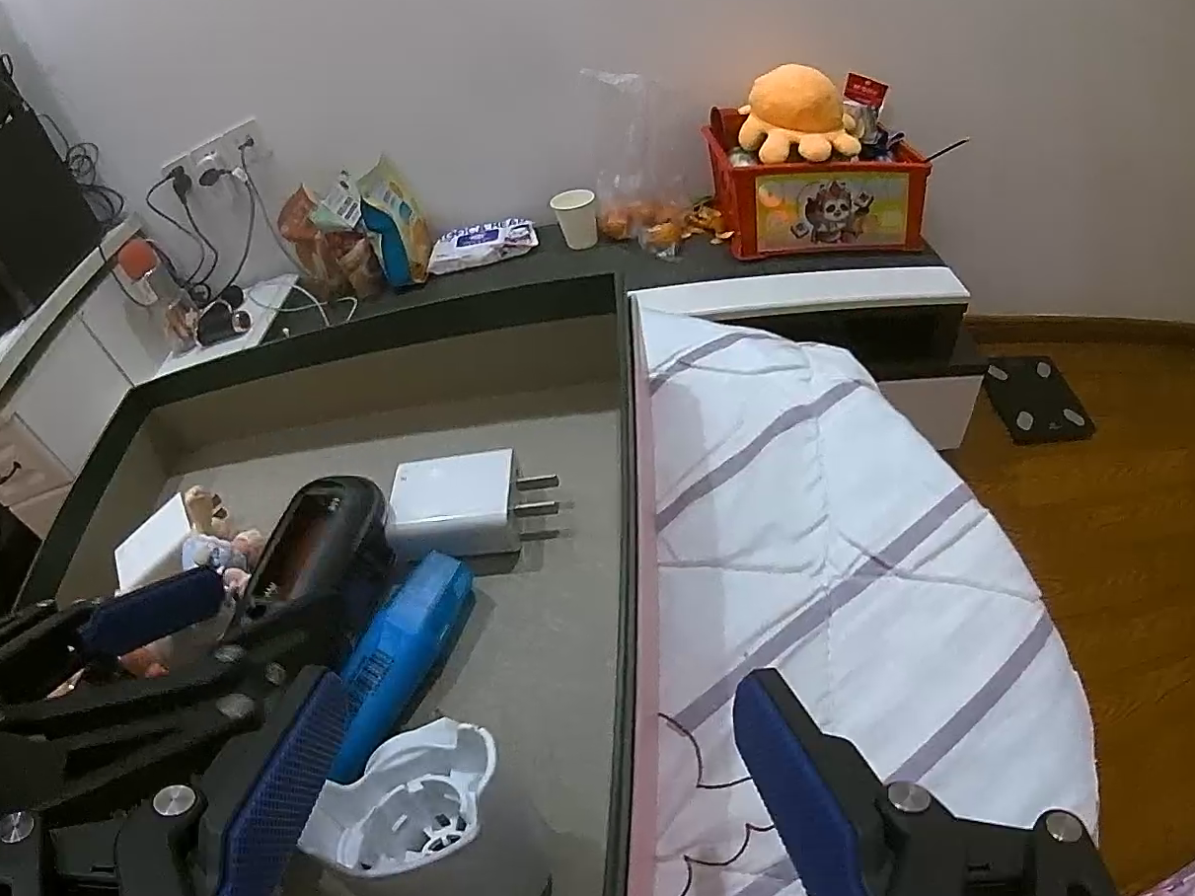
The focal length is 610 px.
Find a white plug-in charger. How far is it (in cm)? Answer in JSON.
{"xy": [457, 504], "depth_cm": 21.5}
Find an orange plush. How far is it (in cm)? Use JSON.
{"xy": [796, 108], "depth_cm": 66.3}
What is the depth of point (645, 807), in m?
0.14
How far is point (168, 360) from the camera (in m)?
1.06
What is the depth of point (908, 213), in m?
0.72
